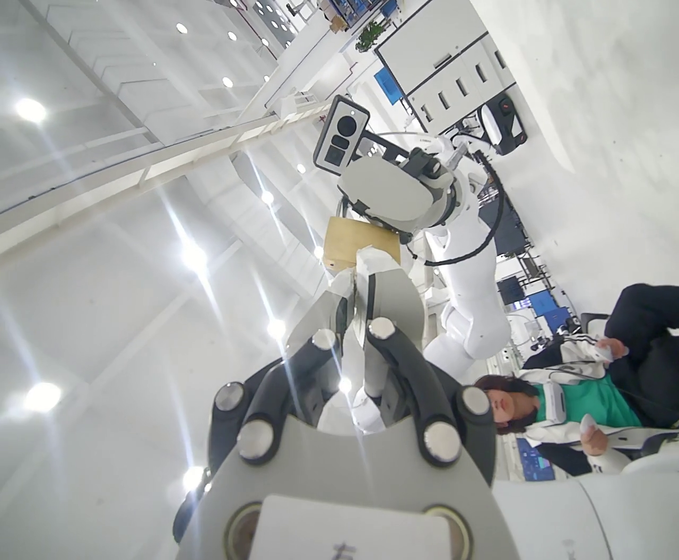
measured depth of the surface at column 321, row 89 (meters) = 5.65
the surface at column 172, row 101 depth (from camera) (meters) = 3.64
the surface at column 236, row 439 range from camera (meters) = 0.06
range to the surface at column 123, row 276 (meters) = 2.77
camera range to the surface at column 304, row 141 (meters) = 5.74
